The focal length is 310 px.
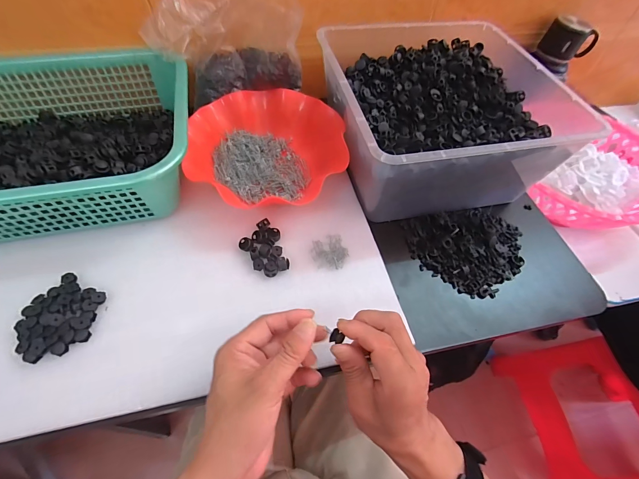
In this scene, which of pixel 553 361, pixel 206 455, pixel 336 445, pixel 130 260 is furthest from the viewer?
pixel 553 361

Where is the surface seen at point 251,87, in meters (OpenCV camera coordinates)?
(-0.105, -0.236, 0.488)

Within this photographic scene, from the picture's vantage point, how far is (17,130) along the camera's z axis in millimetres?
474

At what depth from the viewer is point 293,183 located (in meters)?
0.456

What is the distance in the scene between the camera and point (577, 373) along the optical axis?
3.426 ft

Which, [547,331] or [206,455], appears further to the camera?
[547,331]

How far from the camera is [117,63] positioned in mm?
483

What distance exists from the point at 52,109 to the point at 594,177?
0.915m

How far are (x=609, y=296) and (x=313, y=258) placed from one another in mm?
499

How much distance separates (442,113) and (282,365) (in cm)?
41.7

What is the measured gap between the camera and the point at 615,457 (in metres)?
0.977

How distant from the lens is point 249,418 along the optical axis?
0.224 meters

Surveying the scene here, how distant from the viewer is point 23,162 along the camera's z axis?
0.411 meters

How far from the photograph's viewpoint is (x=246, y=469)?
0.224 m

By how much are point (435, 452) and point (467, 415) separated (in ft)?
3.244

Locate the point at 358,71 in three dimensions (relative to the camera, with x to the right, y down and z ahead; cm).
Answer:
(6.1, -26.7, 50.0)

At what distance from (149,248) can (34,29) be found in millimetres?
371

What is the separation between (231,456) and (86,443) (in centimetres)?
97.0

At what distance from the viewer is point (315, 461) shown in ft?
1.423

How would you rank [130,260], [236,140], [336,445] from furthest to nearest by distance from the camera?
1. [236,140]
2. [336,445]
3. [130,260]

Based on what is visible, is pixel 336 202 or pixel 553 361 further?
pixel 553 361

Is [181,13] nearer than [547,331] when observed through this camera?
Yes

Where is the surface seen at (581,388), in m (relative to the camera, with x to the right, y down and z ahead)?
(0.881, 0.502, 1.059)
